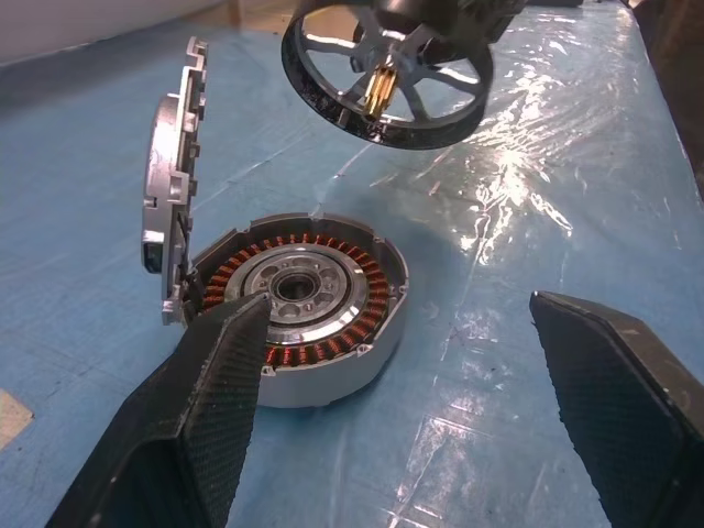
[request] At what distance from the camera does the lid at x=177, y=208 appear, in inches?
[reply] 4.7 in
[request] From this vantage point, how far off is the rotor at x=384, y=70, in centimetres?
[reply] 18.1 cm
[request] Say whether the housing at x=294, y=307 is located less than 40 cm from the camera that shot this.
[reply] yes
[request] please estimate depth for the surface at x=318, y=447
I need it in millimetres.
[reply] 156 mm
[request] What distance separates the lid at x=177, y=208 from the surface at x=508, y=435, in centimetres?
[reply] 13.7 cm
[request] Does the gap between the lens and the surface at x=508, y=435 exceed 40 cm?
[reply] no
